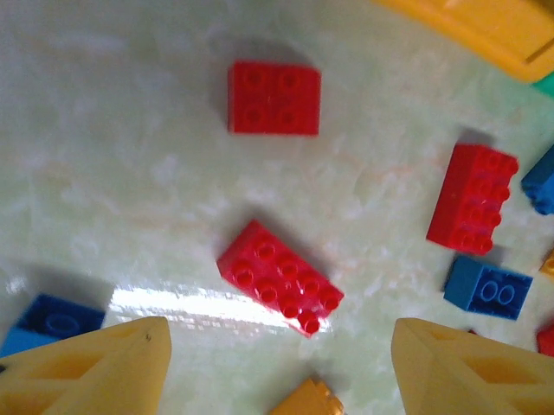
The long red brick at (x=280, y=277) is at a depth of 17.2 centimetres.
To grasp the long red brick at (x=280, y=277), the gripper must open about 3.0 centimetres.
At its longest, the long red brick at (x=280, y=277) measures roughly 6.5 centimetres.
